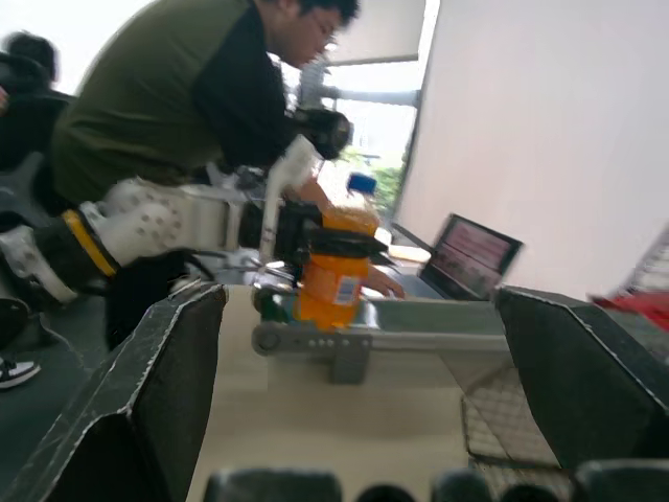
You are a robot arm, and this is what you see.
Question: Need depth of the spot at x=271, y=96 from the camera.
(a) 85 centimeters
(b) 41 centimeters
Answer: (a) 85 centimeters

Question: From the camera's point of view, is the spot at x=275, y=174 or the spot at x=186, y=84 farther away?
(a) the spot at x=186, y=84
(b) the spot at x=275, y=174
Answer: (a) the spot at x=186, y=84

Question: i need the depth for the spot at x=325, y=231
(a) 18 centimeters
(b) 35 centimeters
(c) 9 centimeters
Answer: (b) 35 centimeters

